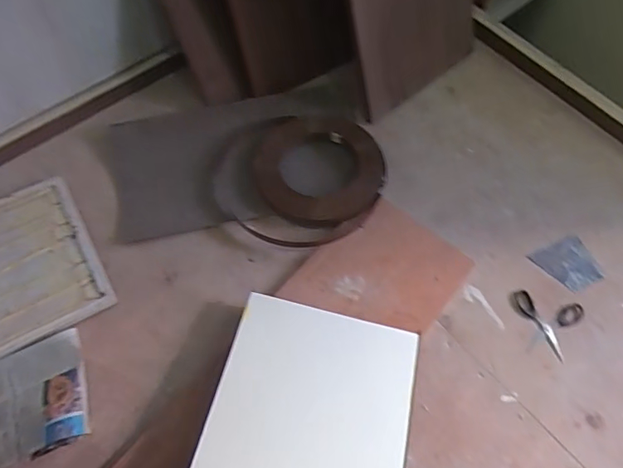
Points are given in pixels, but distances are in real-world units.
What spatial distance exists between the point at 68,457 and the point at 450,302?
0.665 m

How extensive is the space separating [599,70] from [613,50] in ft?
0.268

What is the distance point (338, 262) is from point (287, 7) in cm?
65.6

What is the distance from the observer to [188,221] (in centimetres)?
94.2

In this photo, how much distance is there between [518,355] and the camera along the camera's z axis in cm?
81.4

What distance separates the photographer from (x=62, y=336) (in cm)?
81.2

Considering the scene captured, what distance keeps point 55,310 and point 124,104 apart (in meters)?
0.487

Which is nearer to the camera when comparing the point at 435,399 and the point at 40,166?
the point at 435,399

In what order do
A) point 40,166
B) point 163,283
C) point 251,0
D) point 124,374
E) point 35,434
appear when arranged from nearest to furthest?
1. point 35,434
2. point 124,374
3. point 163,283
4. point 40,166
5. point 251,0

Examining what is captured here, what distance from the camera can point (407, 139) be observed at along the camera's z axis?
1017mm

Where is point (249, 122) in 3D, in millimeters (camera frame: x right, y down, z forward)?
(-132, -238, 1024)

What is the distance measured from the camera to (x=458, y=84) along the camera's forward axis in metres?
1.087

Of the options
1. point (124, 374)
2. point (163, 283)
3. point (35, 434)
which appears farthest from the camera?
point (163, 283)

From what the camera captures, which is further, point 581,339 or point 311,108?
point 311,108

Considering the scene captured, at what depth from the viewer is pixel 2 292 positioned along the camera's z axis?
860mm

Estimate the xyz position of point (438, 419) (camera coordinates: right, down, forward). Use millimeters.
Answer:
(206, 301, 772)

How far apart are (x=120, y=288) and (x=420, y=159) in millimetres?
638

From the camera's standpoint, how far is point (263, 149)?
993mm

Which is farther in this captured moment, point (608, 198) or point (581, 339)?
point (608, 198)

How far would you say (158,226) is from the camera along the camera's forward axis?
3.096ft

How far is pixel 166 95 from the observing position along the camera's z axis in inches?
43.06

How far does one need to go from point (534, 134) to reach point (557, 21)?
64.6 cm

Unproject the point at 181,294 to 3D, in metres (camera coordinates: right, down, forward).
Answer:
(-0.239, 0.112, 0.888)
